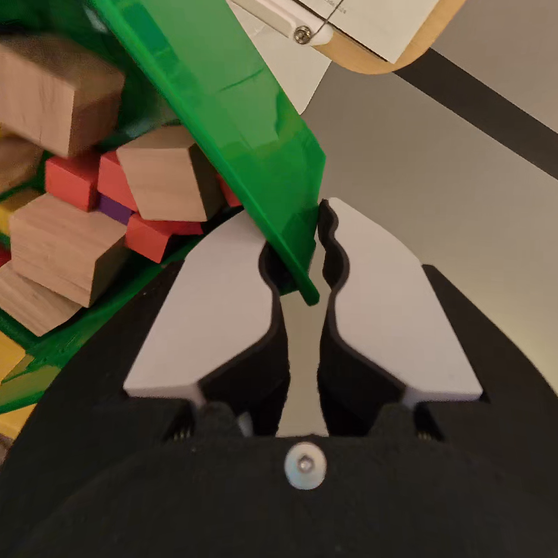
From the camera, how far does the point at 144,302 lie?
0.085 m

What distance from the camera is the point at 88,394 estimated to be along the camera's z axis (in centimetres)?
6.9

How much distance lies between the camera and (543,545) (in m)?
0.046

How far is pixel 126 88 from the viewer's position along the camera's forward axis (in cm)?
17.8

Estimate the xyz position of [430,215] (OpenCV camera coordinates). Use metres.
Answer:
(0.192, -0.086, 0.415)

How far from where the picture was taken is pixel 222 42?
111 millimetres

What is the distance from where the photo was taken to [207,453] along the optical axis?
5.6cm

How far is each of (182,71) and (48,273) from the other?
178mm

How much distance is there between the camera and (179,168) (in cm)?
15.9

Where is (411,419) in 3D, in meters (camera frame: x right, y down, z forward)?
(0.023, 0.022, 0.061)

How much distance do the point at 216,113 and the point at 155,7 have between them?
32mm

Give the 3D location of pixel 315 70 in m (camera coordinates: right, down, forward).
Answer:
(0.042, -0.245, 0.365)

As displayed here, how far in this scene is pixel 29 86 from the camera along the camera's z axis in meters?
0.153

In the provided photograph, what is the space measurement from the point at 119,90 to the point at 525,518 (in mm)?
219

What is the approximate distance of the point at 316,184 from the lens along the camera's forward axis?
140mm
